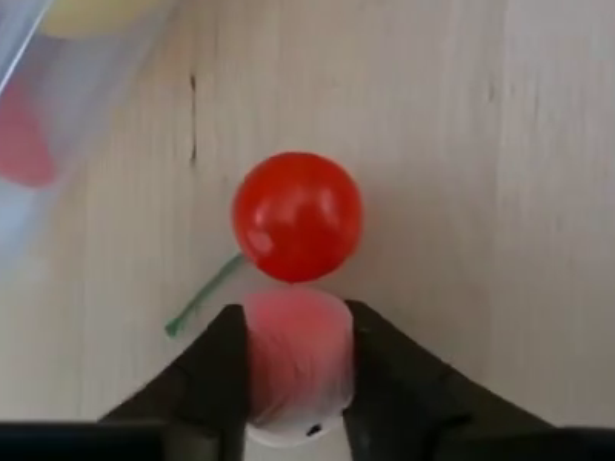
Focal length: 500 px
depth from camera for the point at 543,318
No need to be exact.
97 millimeters
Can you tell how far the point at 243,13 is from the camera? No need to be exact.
101 millimeters
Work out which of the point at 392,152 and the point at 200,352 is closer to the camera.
the point at 200,352
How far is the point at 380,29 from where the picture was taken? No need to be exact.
99 millimeters
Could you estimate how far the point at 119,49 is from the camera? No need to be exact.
105 millimeters
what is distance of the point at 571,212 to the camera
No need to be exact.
96 millimeters
